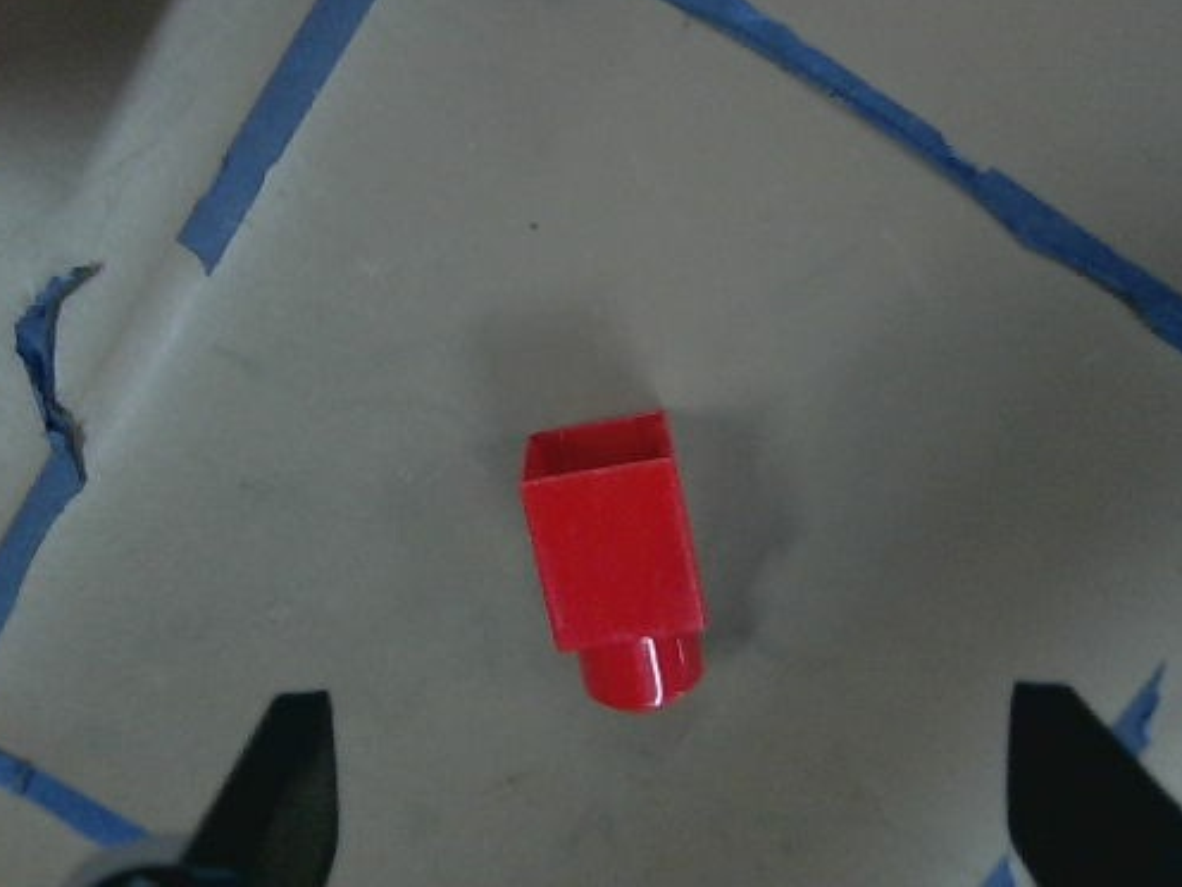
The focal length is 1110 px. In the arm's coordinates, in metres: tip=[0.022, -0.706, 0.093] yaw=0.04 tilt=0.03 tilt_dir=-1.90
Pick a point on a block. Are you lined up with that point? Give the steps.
Block: pixel (613, 556)
Where the gripper would land: (648, 566)
Error right in the image ~ -0.007 m
Error up in the image ~ 0.002 m
Image right, in the arm's axes = (cos(yaw), sin(yaw)) = (cos(0.04), sin(0.04)) = (0.999, 0.040)
Image up, in the arm's axes = (-sin(yaw), cos(yaw)) = (-0.040, 0.999)
Move = error right * image right + error up * image up = -0.007 * (0.999, 0.040) + 0.002 * (-0.040, 0.999) = (-0.007, 0.002) m
New position = tip + move = (0.022, -0.706) + (-0.007, 0.002) = (0.015, -0.704) m
Length of the move = sqrt((-0.007)**2 + 0.002**2) = 0.007 m
Lined up (within 0.02 m)? 0.007 < 0.02, so yes
